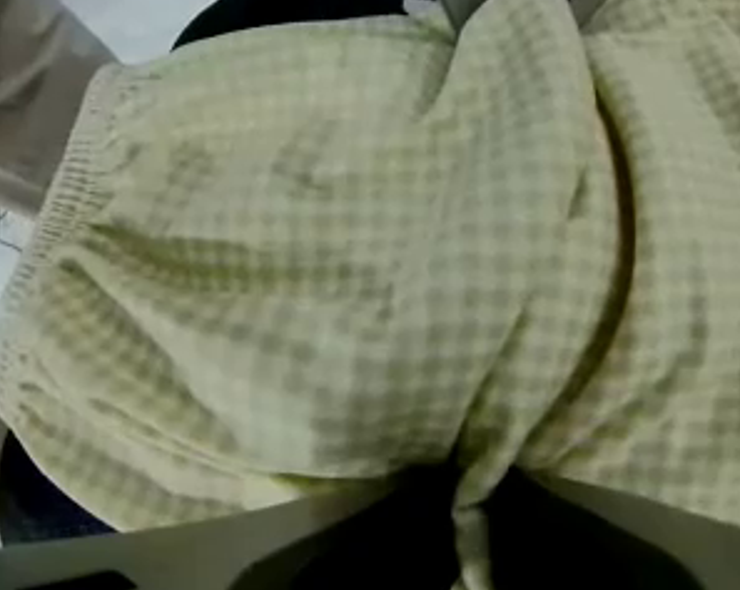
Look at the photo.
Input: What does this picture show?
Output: A close-up of pale yellow-green checked fabric, gathered and creased, with gripper parts at the edge of the view.
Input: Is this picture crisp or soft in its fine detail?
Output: Soft and slightly blurry
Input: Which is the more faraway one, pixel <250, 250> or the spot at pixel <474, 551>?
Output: Pixel <250, 250>
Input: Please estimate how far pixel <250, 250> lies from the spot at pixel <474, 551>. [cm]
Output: Roughly 11.3 cm
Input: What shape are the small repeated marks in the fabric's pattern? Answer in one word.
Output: Square
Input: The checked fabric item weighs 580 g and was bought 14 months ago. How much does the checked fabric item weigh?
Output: 580 g
